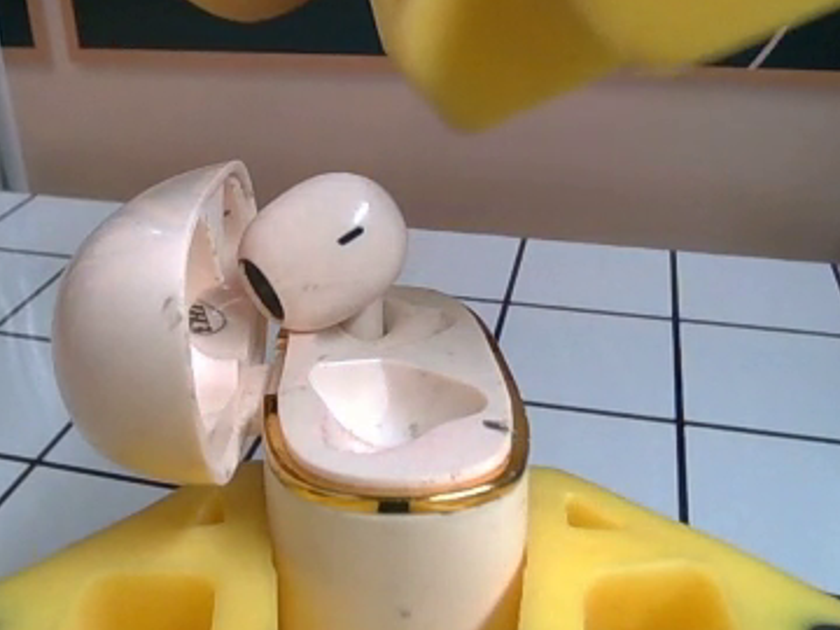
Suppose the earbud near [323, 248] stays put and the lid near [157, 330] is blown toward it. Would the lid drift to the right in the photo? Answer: yes
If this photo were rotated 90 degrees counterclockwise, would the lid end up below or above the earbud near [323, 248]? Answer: below
